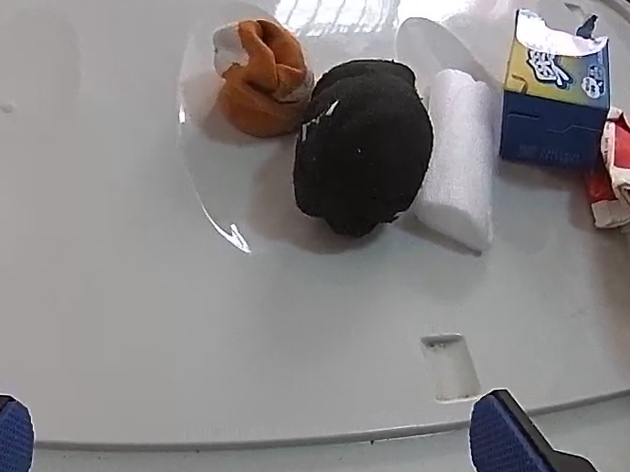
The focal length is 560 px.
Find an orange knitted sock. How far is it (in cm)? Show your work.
Position in the image: (259, 58)
Edges: (223, 81), (308, 73)
Span in pixels = √((308 - 223)² + (81 - 73)²) = 85 px
Physical span ≈ 3.7 cm
Depth = focal length × physical span / span in pixels = 560 × 3.7 / 85 = 24.4 cm
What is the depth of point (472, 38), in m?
0.33
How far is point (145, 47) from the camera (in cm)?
28.2
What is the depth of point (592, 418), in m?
0.18
